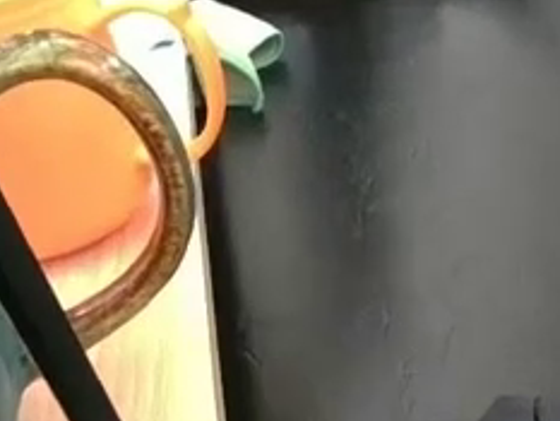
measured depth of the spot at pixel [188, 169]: 191 millimetres.
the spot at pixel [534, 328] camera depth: 278 millimetres.
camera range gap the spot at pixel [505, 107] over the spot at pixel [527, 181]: 70 millimetres.
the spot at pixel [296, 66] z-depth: 540 millimetres.
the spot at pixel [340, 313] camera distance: 311 millimetres.
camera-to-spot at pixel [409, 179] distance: 388 millimetres.
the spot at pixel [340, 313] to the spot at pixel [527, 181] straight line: 121 millimetres.
